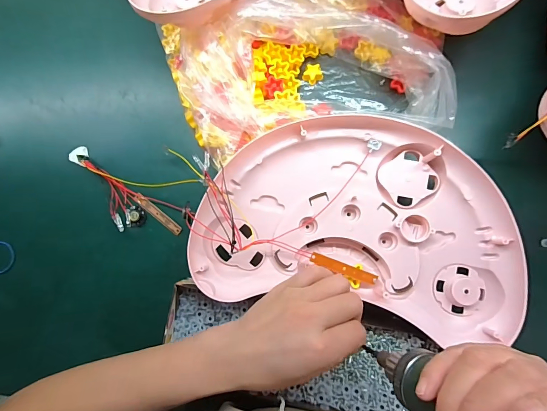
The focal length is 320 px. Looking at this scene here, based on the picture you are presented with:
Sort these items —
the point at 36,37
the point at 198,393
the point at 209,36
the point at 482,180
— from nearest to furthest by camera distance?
the point at 198,393 → the point at 482,180 → the point at 209,36 → the point at 36,37

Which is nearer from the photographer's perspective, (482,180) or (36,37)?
(482,180)

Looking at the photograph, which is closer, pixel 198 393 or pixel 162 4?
pixel 198 393

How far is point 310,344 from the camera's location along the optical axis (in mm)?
249

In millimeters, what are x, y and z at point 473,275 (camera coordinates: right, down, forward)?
(217, 76, 369)

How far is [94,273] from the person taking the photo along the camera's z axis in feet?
1.395

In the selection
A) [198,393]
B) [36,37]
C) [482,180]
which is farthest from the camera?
[36,37]

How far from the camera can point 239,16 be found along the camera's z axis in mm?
381

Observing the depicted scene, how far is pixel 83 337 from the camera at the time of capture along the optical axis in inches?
17.06

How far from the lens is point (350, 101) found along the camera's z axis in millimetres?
433

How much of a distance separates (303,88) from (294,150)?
0.112 meters

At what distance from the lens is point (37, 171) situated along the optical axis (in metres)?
0.428

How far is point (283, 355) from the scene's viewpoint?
254 millimetres

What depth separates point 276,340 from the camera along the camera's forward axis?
261mm

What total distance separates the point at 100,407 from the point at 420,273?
34.4 cm

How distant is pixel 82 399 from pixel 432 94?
0.473m

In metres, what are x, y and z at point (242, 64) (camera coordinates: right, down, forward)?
(-0.039, -0.175, 0.400)

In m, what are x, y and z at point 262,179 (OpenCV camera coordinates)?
(-0.014, -0.031, 0.386)

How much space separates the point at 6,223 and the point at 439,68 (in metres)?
0.580

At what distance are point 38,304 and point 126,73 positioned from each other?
13.87 inches

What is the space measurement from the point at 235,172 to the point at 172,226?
12.1 cm

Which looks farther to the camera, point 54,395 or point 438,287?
point 438,287

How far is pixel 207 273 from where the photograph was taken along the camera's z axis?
36.7 centimetres
